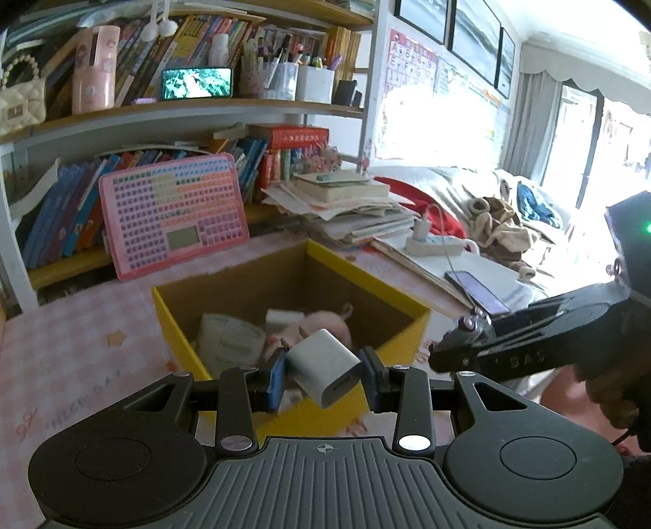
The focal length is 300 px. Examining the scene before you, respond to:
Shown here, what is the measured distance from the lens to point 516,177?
2.42 metres

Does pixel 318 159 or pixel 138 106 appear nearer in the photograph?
pixel 138 106

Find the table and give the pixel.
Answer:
[61, 358]

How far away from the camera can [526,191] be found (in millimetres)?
2351

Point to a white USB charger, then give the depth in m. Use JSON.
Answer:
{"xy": [325, 373], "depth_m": 0.124}

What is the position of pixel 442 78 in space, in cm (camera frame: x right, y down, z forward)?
(71.2, -124.5, 147.2)

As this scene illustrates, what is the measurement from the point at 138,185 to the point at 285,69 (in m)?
0.41

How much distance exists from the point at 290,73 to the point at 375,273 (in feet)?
1.64

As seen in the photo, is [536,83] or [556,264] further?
[536,83]

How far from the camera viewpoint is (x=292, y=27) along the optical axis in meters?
0.60

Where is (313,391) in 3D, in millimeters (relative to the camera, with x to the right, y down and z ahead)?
(-6, 47, 124)

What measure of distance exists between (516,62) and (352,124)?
2.85m

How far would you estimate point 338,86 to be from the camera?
0.74 meters

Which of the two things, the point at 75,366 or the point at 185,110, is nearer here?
the point at 75,366

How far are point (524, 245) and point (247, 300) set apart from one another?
174.4cm

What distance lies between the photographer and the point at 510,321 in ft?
0.74

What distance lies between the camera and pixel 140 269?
1.725 feet

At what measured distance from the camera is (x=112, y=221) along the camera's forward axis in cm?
47.7

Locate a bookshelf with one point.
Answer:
(183,110)

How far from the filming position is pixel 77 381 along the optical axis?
0.970 ft
